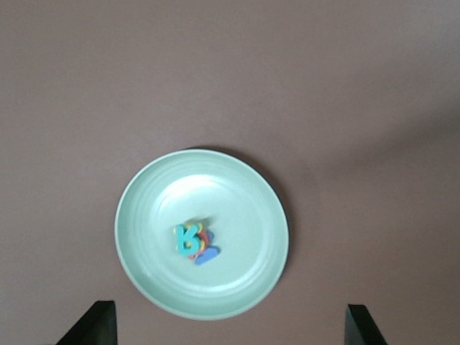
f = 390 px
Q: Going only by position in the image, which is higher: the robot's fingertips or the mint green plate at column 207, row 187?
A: The mint green plate at column 207, row 187
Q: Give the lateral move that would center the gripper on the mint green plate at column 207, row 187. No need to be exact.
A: 5 centimetres left
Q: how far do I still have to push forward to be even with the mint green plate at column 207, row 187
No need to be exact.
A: About 29 centimetres
